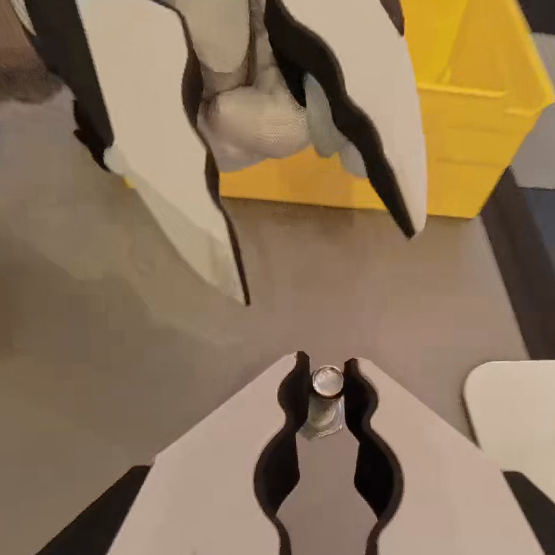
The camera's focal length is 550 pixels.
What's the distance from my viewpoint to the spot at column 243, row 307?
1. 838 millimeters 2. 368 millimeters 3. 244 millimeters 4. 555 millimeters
2
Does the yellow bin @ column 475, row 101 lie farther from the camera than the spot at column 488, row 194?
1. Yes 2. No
2
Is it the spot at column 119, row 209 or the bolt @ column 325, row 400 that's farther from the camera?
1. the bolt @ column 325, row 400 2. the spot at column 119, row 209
2
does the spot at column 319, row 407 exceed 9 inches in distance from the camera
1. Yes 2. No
2
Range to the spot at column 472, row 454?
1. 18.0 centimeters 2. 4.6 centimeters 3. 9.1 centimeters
3
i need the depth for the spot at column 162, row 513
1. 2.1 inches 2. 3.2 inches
2
